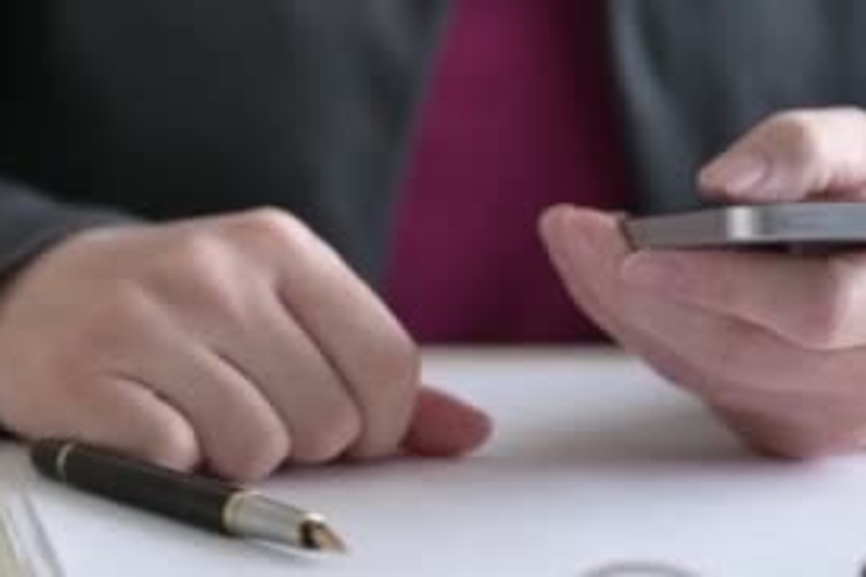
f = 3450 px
Q: For a two-finger grasp, how wide is the black pen?
A: Approximately 11 mm.
Q: Quick one: depth of the black pen?
A: Approximately 895 mm.
